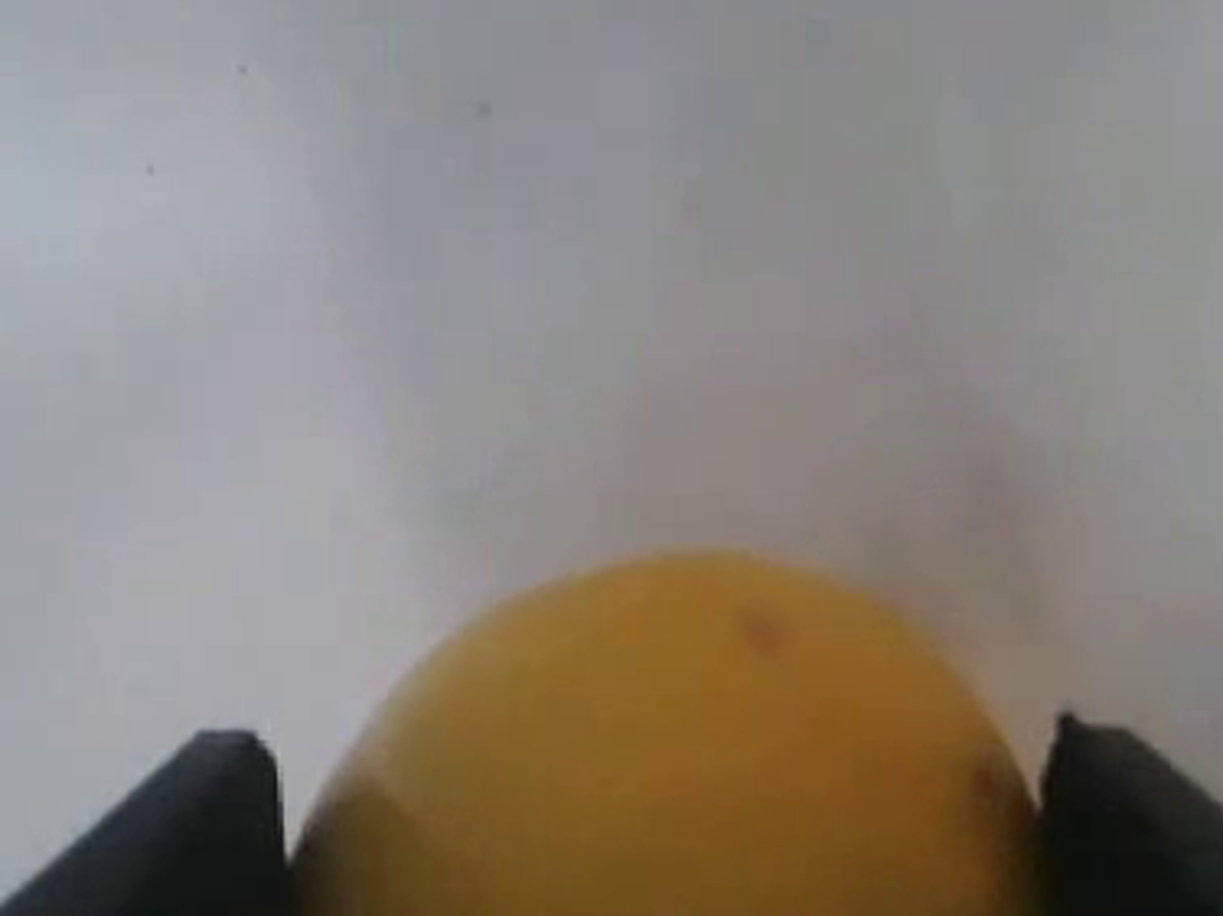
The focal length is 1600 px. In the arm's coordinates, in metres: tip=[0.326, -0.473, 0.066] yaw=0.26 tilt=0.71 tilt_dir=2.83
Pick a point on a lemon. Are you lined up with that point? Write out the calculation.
Lemon: at (666, 914)
Where the gripper would land if it went straight down: (665, 844)
Offset right in the picture: about 0.009 m
Offset up in the picture: about 0.001 m
Picture right, in the arm's axes = (cos(yaw), sin(yaw)) = (cos(0.26), sin(0.26)) = (0.966, 0.257)
Picture up, in the arm's axes = (-sin(yaw), cos(yaw)) = (-0.257, 0.966)
Move = offset right * picture right + offset up * picture up = 0.009 * (0.966, 0.257) + 0.001 * (-0.257, 0.966) = (0.008, 0.003) m
Target = tip + move = (0.326, -0.473) + (0.008, 0.003) = (0.334, -0.470) m
Length of the move = sqrt(0.008^2 + 0.003^2) = 0.009 m
Lined up (within 0.02 m)? 0.009 < 0.02, so yes
